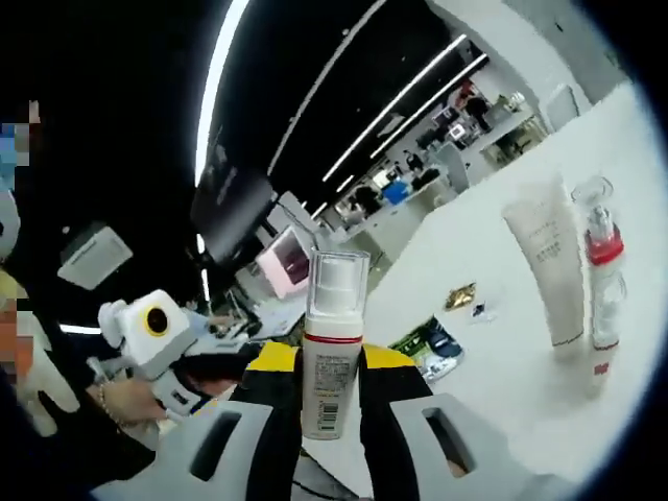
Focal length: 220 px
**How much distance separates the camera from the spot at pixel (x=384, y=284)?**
0.75 meters.

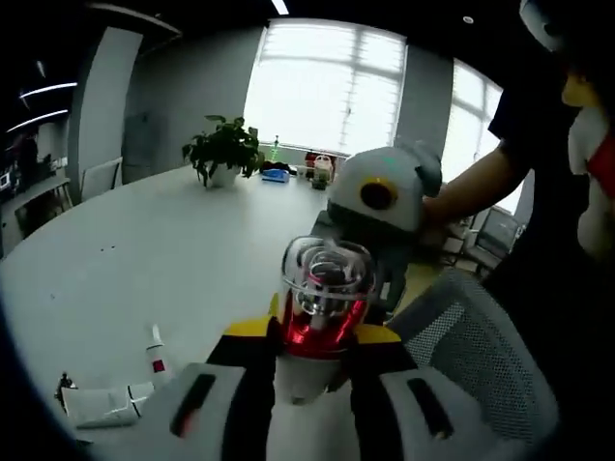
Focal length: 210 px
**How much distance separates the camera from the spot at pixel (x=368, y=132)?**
2.09 meters.

